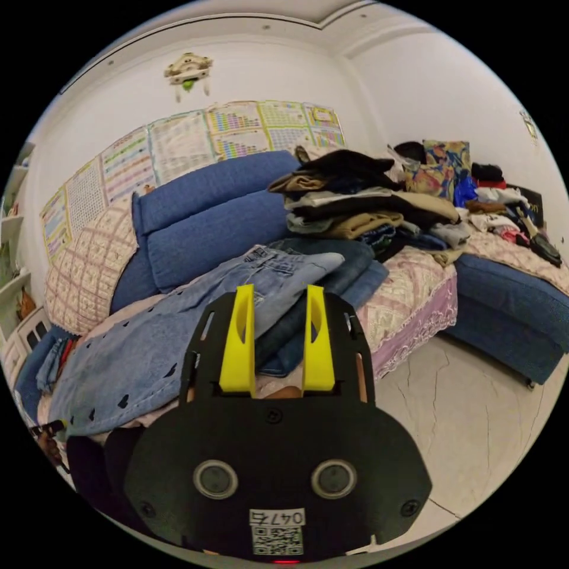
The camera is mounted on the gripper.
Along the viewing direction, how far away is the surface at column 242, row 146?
around 1921 millimeters
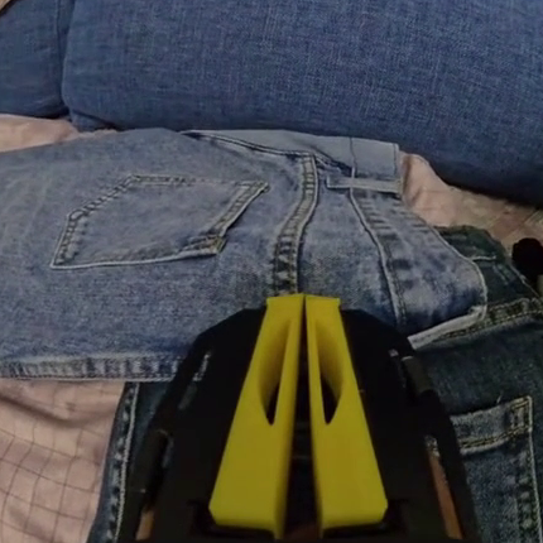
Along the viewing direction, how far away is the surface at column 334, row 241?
around 437 millimeters
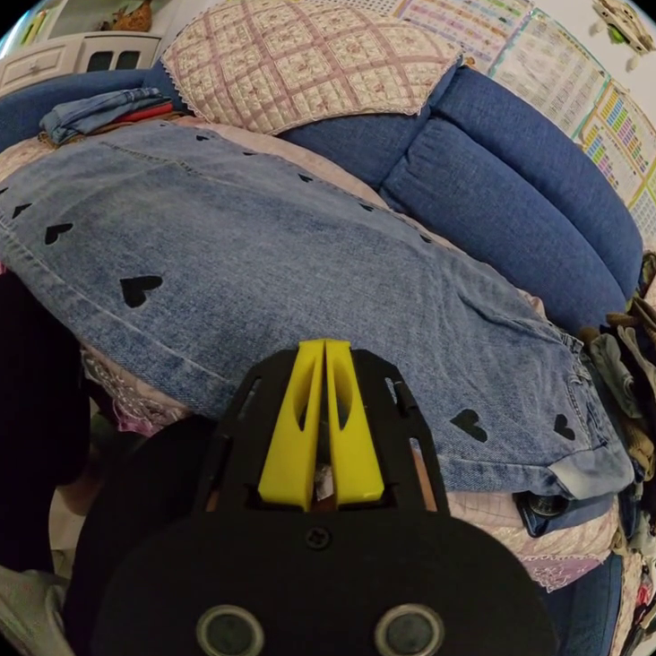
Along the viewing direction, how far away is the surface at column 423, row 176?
around 1119 millimeters
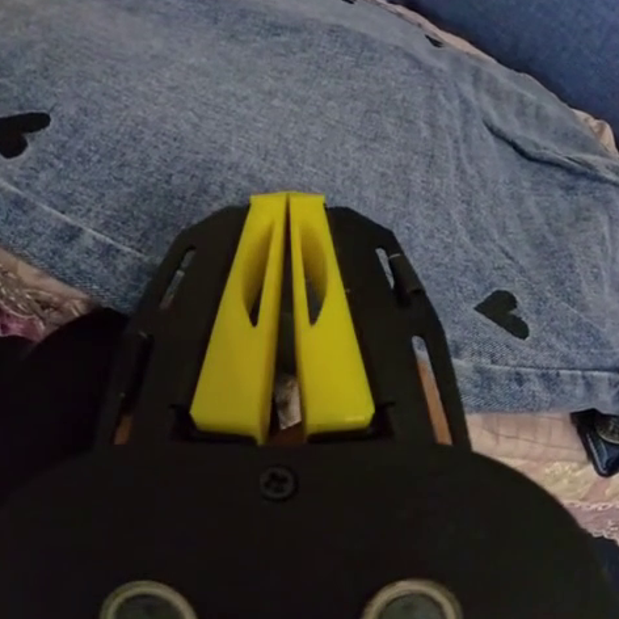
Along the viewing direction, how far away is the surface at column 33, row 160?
around 322 millimeters
